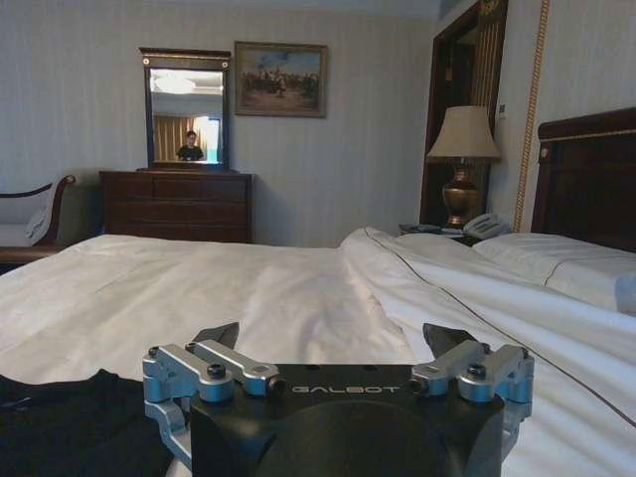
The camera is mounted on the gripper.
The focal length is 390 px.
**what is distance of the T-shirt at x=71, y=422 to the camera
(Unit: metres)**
The camera sees the T-shirt at x=71, y=422 at a depth of 0.493 metres.

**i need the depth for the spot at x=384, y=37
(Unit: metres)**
The range from the camera to the spot at x=384, y=37 is 3.392 metres.

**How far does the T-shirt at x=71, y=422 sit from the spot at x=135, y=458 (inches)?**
The distance separating the spot at x=135, y=458 and the T-shirt at x=71, y=422 is roughly 4.8 inches.

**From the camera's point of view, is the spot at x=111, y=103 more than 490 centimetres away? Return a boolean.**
False

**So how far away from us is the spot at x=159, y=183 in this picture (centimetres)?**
From the viewpoint of this photo, the spot at x=159, y=183 is 300.1 centimetres away.

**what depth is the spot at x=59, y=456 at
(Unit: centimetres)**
The distance between the lens and the spot at x=59, y=456 is 43.9 centimetres.

